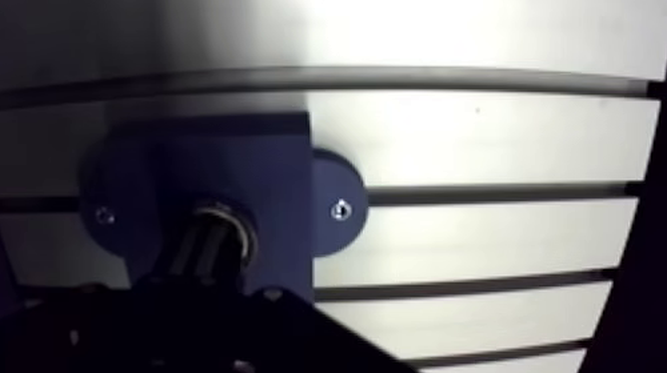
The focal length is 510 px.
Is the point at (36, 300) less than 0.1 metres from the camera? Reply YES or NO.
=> NO
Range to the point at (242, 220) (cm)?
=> Close to 17.5 centimetres.
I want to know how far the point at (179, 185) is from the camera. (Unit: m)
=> 0.174 metres or so.
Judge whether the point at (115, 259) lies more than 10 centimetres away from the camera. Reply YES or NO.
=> YES
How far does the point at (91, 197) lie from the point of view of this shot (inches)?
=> Estimated at 7.5 inches.
